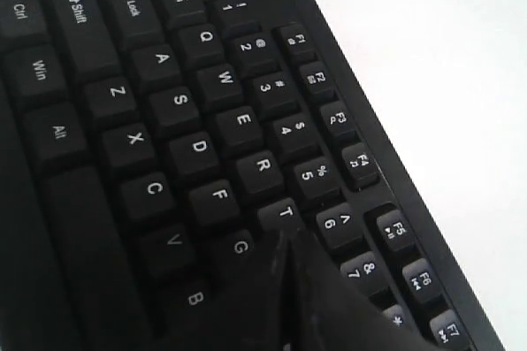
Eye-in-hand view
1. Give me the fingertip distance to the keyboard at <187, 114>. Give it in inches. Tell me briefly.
The gap is 2.8 inches.
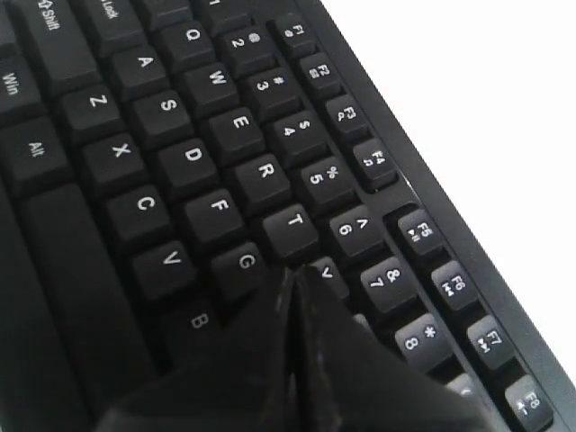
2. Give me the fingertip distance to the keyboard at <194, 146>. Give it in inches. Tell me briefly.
The gap is 2.5 inches.
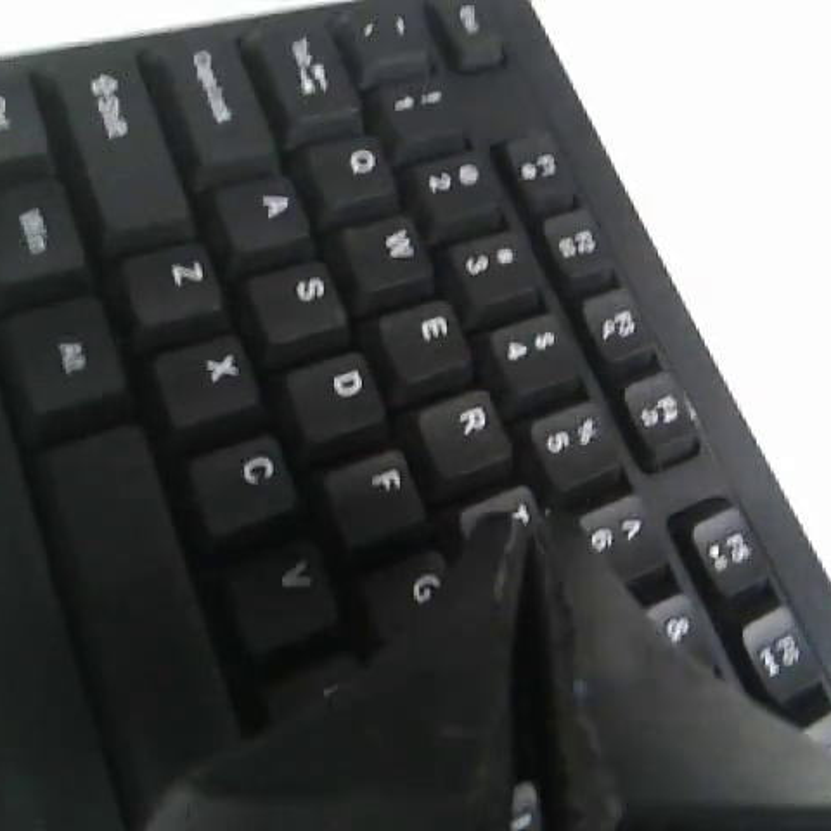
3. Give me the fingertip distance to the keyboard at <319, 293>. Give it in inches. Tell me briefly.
The gap is 2.9 inches.
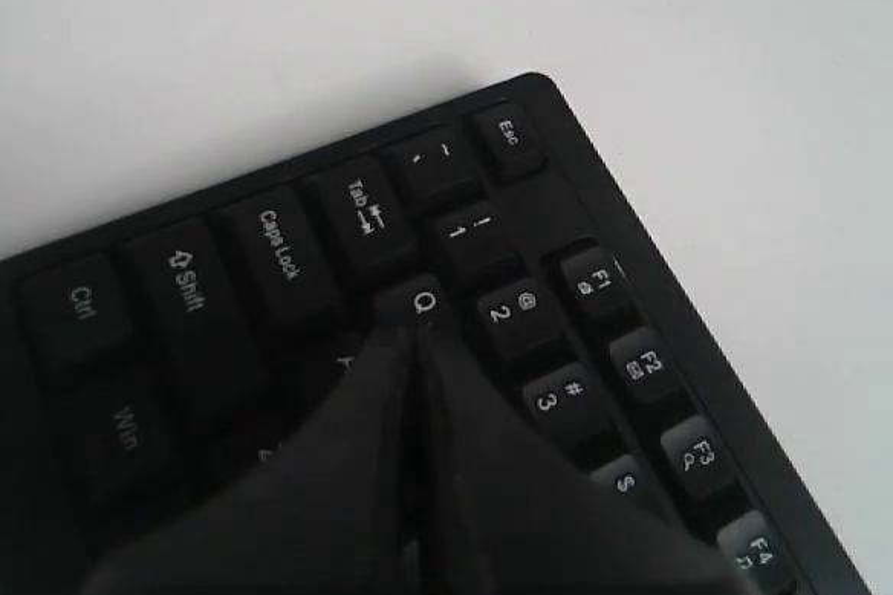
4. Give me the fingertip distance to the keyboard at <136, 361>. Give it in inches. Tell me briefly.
The gap is 2.2 inches.
